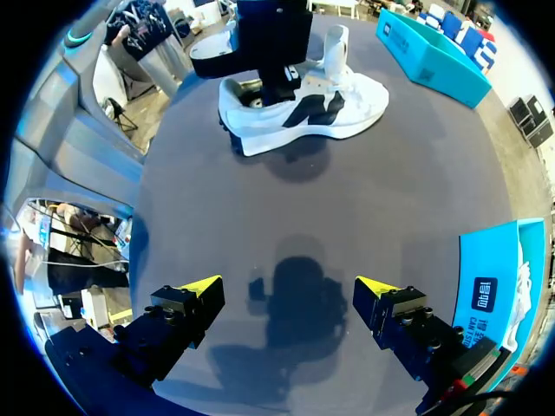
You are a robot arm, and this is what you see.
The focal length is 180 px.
Judging by eye, the spot at x=366, y=317 is 8.7 centimetres from the camera.
The camera depth at the shoe @ x=303, y=105 is 21.0 centimetres.
The depth of the spot at x=140, y=204 is 28.0 centimetres.
